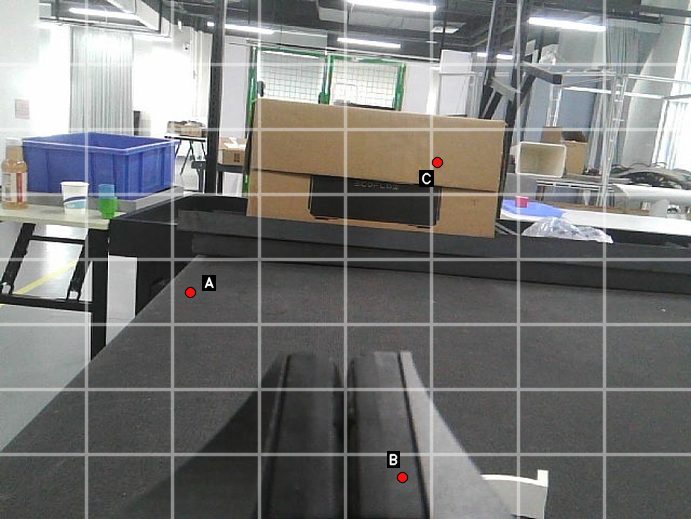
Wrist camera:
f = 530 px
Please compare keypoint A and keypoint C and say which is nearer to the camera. keypoint A
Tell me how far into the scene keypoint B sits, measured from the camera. approximately 7.6 cm
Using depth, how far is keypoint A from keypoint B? approximately 72.6 cm
